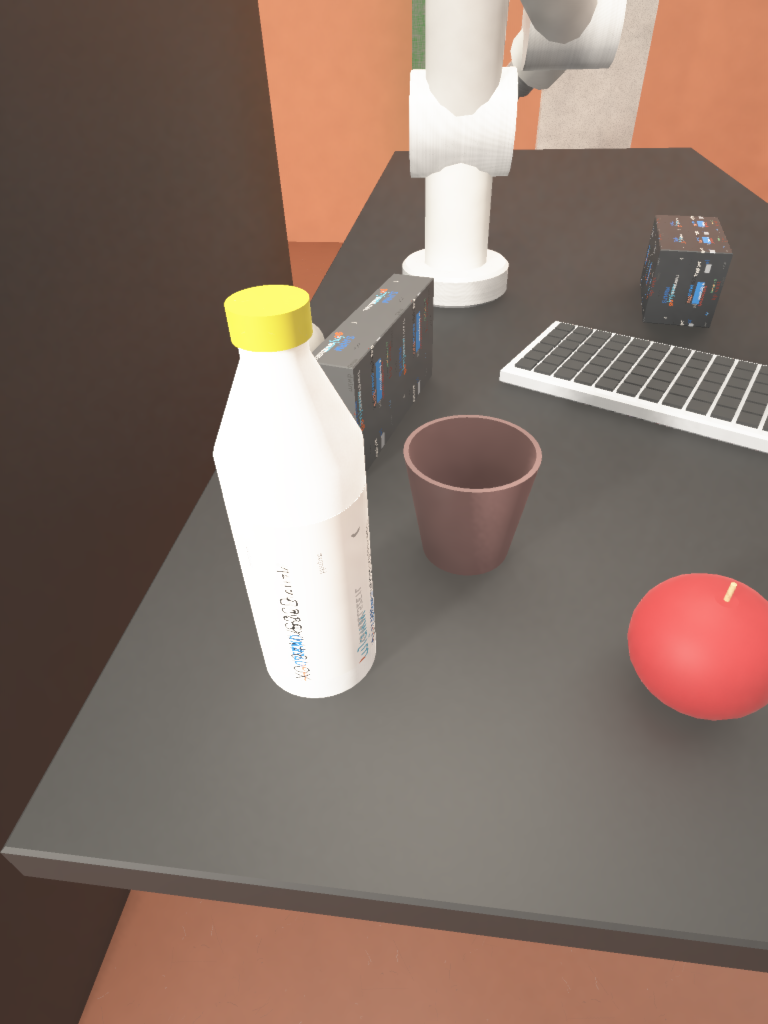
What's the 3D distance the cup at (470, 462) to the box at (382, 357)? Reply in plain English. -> A string stretched from the cup at (470, 462) to the box at (382, 357) would measure 11.2 centimeters.
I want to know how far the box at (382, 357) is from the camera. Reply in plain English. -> Judging by eye, the box at (382, 357) is 45.5 centimeters from the camera.
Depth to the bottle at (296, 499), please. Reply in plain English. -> Looking through the camera, the bottle at (296, 499) is about 23.8 centimeters away.
